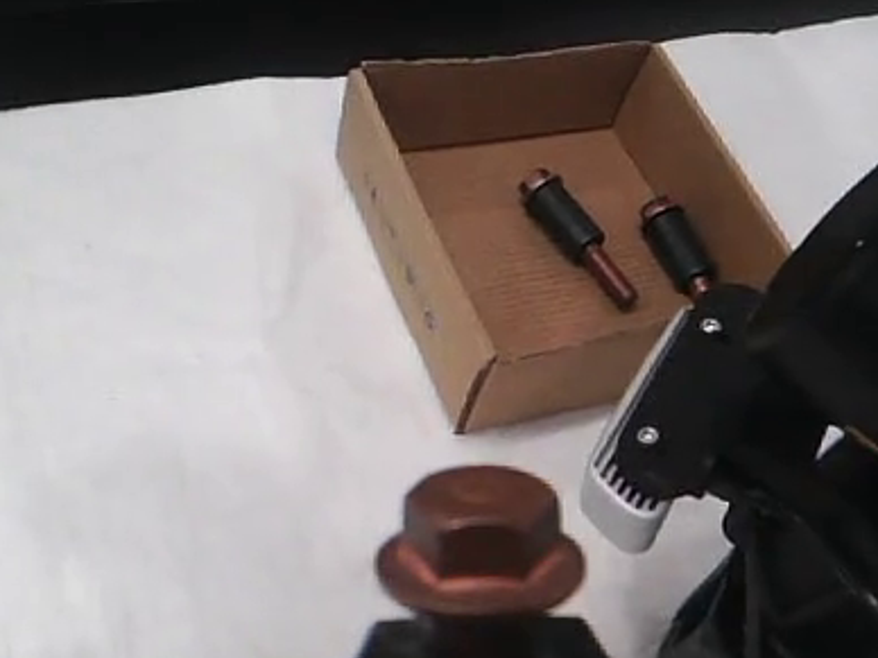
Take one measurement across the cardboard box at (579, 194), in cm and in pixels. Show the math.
Actual size ≈ 15.5 cm
Edges: (388, 277), (718, 134)
Size in pixels = √((718 - 388)² + (277 - 134)²) = 360 px
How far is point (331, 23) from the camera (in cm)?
54.6
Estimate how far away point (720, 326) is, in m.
0.263
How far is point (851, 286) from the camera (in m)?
0.196
